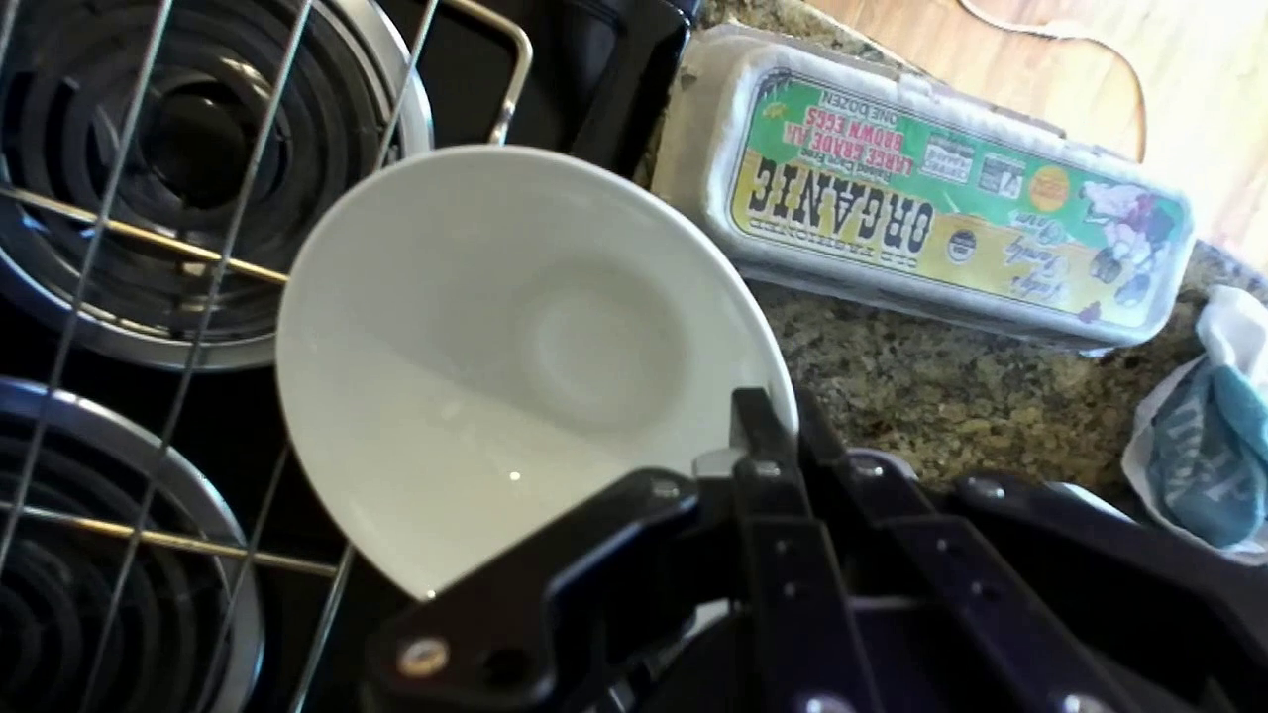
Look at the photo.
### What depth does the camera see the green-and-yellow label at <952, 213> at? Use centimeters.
Approx. 33.4 centimeters

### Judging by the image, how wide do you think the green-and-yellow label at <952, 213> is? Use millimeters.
Approx. 67 millimeters

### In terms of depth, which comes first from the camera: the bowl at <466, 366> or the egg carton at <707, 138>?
The bowl

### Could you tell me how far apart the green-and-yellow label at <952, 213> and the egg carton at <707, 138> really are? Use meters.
Approx. 0.121 meters

